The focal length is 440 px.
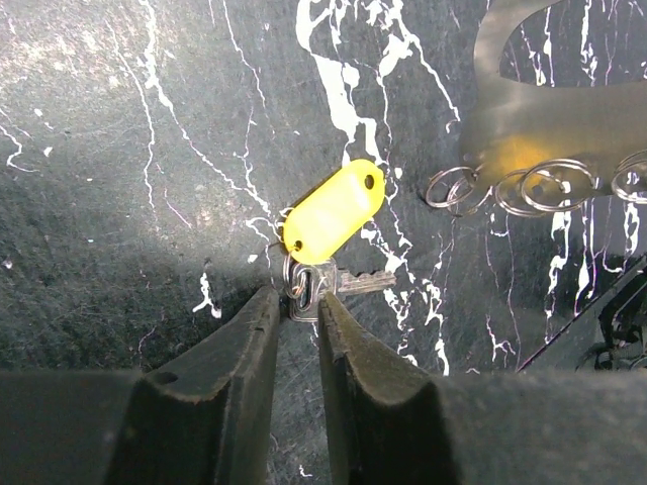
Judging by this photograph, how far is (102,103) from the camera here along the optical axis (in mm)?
110

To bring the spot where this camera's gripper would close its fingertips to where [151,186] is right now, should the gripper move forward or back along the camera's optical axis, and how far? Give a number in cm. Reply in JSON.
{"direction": "back", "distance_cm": 2.8}

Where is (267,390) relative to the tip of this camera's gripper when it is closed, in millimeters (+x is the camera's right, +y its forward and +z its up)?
(-5, -34, -20)

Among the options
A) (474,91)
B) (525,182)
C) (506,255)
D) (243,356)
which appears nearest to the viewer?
(243,356)

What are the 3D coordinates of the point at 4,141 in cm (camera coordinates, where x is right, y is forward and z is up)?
(-7.5, 9.9, 2.4)

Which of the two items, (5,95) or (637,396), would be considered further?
(5,95)

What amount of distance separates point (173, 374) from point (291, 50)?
0.358ft

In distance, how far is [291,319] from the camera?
0.522ft

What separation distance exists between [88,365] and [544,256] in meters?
0.246

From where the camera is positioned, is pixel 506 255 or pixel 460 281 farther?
pixel 506 255

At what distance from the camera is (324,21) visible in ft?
0.481

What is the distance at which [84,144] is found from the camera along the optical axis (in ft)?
0.358

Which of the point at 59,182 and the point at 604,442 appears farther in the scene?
the point at 59,182

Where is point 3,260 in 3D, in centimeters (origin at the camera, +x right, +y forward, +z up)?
(-7.8, 10.2, -0.4)

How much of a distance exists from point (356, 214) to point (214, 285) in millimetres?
57

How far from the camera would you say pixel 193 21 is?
121 mm

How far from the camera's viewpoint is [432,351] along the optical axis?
212mm

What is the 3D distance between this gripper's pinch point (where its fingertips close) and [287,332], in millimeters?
17

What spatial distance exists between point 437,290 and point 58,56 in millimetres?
171

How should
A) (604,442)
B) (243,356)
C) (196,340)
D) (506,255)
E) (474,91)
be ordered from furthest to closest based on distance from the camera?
(506,255)
(474,91)
(196,340)
(243,356)
(604,442)

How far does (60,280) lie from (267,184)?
0.219ft

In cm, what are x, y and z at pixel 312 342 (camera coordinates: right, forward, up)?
(-0.4, 16.6, -3.8)

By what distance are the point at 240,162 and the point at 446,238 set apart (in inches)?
4.34

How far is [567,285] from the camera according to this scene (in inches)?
11.38

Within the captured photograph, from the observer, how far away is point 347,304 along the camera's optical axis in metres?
0.174

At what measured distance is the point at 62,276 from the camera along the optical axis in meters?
0.110

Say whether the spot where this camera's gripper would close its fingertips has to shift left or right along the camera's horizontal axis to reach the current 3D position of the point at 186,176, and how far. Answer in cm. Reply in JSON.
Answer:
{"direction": "left", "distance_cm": 3.1}
